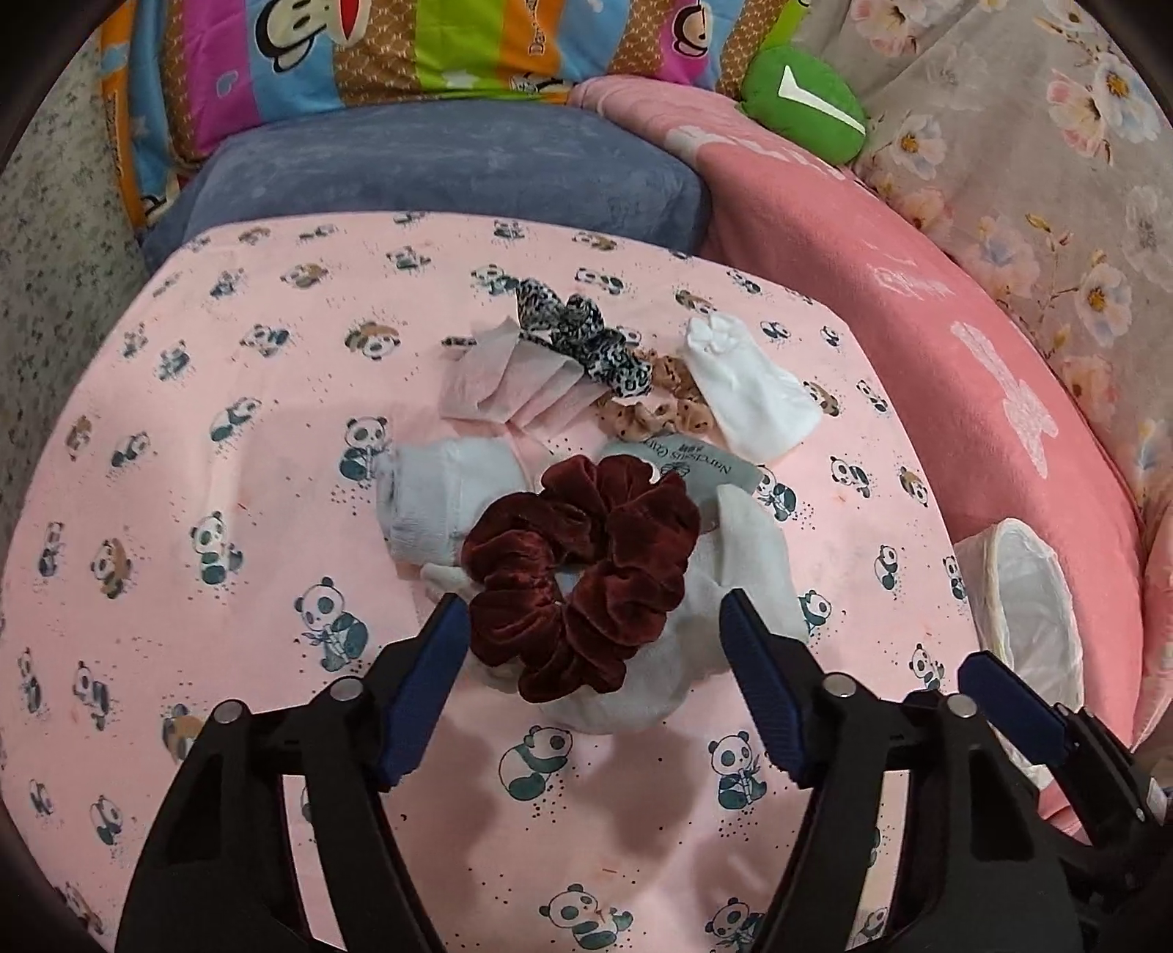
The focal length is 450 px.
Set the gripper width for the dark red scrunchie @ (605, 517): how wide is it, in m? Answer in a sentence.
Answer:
The estimated width of the dark red scrunchie @ (605, 517) is 0.064 meters.
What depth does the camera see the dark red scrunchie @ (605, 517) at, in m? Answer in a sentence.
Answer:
The z-distance from the camera to the dark red scrunchie @ (605, 517) is 0.133 meters.
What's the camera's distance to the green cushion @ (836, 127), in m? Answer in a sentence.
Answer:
The z-distance from the camera to the green cushion @ (836, 127) is 0.731 meters.
